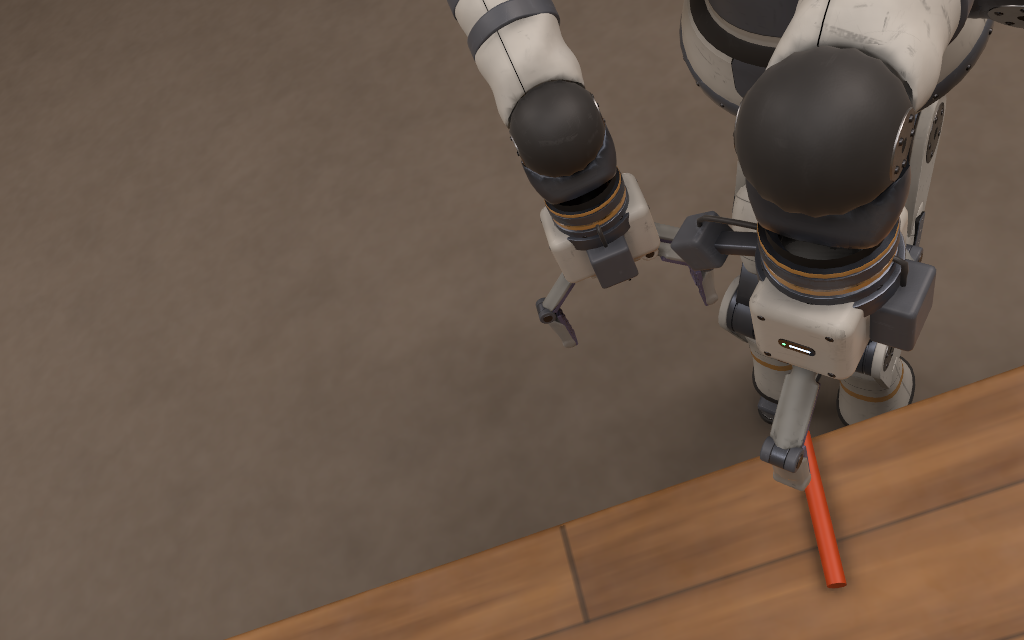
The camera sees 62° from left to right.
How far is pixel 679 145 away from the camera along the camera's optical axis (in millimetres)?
2130

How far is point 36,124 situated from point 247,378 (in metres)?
1.79

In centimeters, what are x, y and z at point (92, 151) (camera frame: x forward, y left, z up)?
(301.6, 148.6, 59.7)

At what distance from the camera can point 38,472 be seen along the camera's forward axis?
226.0 cm

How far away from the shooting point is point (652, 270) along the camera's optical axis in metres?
1.96

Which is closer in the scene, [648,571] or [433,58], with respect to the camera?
[648,571]

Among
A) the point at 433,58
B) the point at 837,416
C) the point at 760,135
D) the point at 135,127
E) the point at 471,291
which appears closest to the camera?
the point at 760,135

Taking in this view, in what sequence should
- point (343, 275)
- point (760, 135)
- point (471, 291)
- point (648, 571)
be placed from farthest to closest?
point (343, 275) > point (471, 291) > point (648, 571) > point (760, 135)

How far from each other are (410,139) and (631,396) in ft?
3.65

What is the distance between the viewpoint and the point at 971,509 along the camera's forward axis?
28.03 inches

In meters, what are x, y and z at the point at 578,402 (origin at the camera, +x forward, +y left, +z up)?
(1.836, -0.143, -0.178)

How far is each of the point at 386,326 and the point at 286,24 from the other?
58.60 inches

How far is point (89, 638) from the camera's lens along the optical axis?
192.8 cm

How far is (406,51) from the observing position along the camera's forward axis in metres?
2.72

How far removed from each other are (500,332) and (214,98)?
1.58m

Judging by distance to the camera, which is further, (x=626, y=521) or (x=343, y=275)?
(x=343, y=275)

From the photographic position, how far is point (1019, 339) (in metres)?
1.60

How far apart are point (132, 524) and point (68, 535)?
7.50 inches

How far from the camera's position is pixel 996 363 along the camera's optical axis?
1.59 metres

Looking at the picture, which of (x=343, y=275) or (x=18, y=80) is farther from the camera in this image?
(x=18, y=80)

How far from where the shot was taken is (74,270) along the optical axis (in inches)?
105.50

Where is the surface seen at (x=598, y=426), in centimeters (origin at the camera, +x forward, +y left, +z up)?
(179.0, -18.2, -22.4)

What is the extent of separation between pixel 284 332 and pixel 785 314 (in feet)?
6.45
